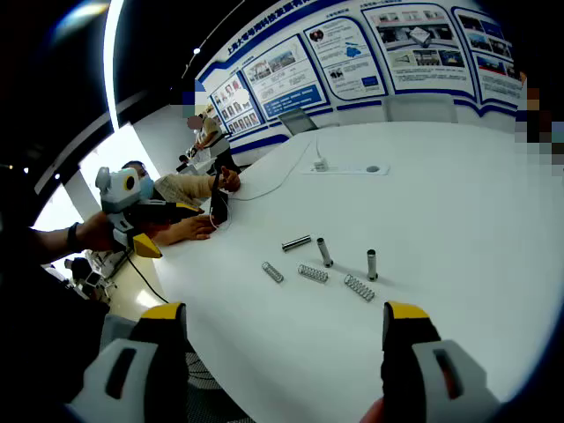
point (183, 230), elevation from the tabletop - 37 millimetres
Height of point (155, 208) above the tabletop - 194 millimetres
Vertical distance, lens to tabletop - 242 millimetres
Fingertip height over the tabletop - 125 millimetres
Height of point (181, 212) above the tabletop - 155 millimetres
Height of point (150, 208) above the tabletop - 200 millimetres
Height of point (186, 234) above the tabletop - 22 millimetres
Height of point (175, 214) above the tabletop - 159 millimetres
